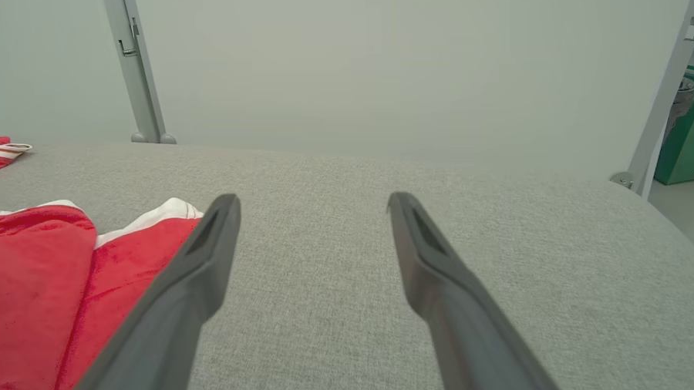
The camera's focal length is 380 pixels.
Between point (609, 205) and point (35, 5), the one that comes first in depth is point (609, 205).
The real-world distance between point (358, 321) and point (130, 71) is approximately 0.777 meters.
Between point (130, 71) and point (527, 190), the one closer to the camera is point (527, 190).
Seen from the camera, point (358, 321) lies at a depth of 0.237 meters.
Judging by eye, point (177, 369) is 0.063 meters from the camera.
